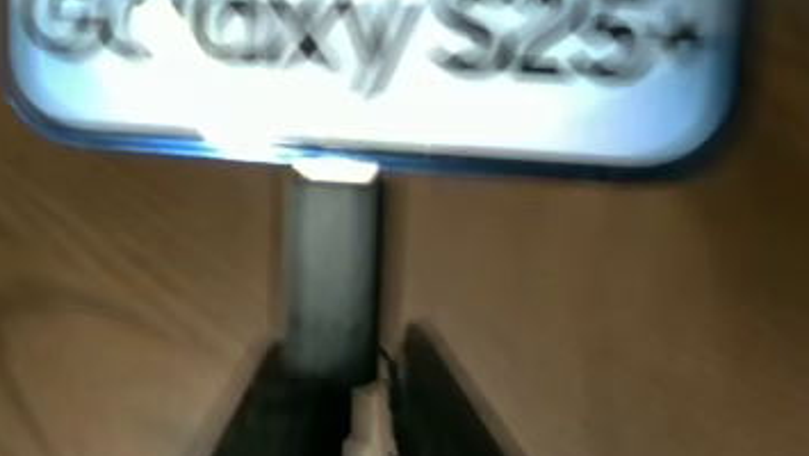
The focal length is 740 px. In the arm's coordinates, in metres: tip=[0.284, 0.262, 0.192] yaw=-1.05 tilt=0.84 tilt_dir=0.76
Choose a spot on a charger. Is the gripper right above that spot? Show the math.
Charger: pixel (333, 258)
Going straight down, the gripper lands at: (470, 415)
Error right in the picture ≈ 0.006 m, after correcting for the viewing angle (in raw pixels, the point is left of the landing spot)
Error up in the picture ≈ 0.014 m
Picture right, in the arm's axes = (cos(yaw), sin(yaw)) = (cos(-1.05), sin(-1.05)) = (0.498, -0.867)
Picture up, in the arm's axes = (-sin(yaw), cos(yaw)) = (0.867, 0.498)
Move = error right * picture right + error up * picture up = 0.006 * (0.498, -0.867) + 0.014 * (0.867, 0.498) = (0.015, 0.002) m
Target = tip + move = (0.284, 0.262) + (0.015, 0.002) = (0.299, 0.264) m
Distance to move = sqrt(0.015^2 + 0.002^2) = 0.015 m
Lined up (within 0.02 m)? 0.015 < 0.02, so yes
